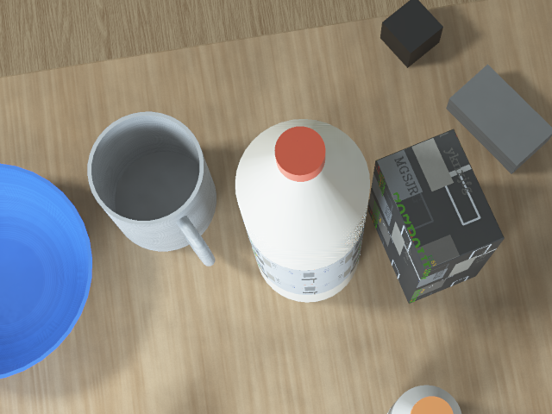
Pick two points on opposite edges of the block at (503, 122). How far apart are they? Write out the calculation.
Actual size ≈ 8.2 cm
Edge pixels: (465, 84), (534, 153)
Size in pixels = √((534 − 465)² + (153 − 84)²) = 98 px
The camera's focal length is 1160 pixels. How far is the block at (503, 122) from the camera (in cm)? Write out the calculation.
Depth = focal length × actual size ÷ size in pixels = 1160 × 8.2 ÷ 98 = 97.1 cm
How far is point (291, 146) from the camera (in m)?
0.683
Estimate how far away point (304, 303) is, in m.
0.975
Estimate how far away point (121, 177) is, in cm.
100.2
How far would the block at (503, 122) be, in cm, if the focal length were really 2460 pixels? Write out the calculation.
Depth = focal length × actual size ÷ size in pixels = 2460 × 8.2 ÷ 98 = 205.8 cm
